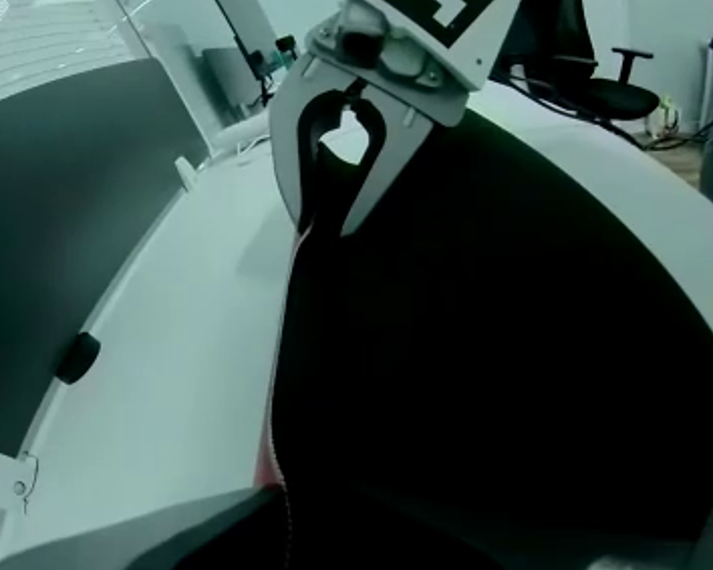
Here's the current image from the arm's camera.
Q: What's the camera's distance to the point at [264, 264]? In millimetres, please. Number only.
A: 246
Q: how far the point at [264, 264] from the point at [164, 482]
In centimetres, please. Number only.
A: 18
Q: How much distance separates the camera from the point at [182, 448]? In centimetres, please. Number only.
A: 13
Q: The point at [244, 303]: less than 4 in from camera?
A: no
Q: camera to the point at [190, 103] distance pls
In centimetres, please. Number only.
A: 65
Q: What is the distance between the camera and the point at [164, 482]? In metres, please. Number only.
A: 0.12
